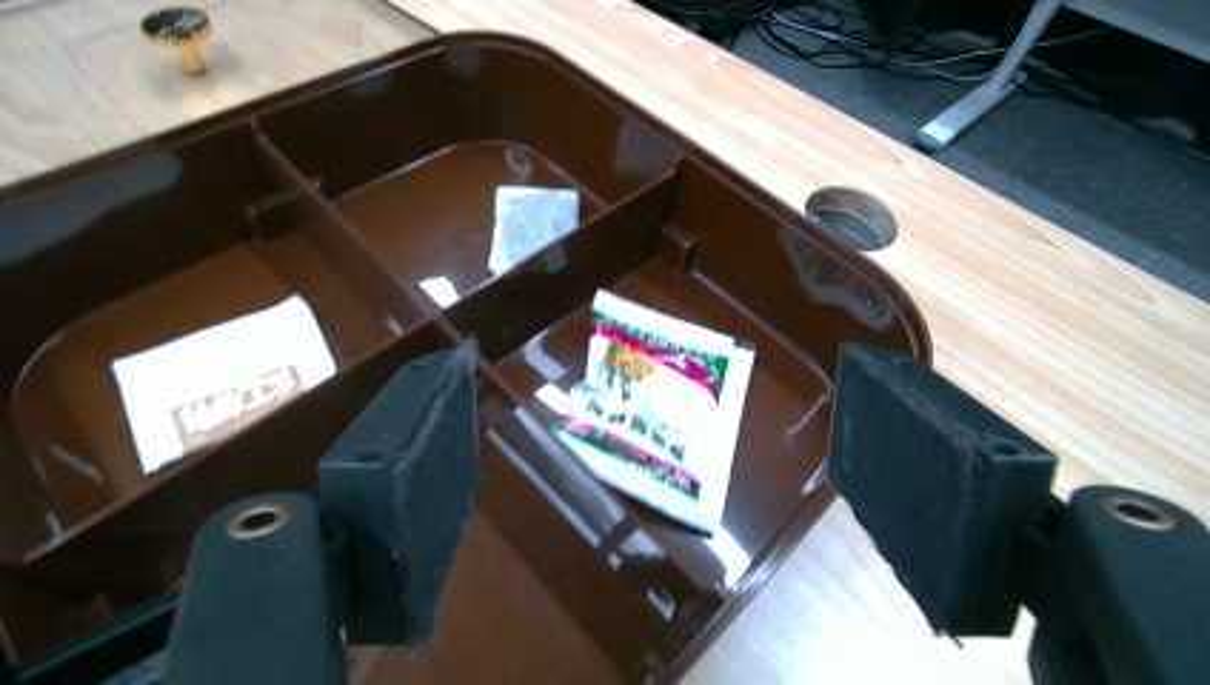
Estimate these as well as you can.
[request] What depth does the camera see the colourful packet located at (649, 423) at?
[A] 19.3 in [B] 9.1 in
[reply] [B]
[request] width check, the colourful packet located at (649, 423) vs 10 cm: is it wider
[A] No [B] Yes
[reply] [A]
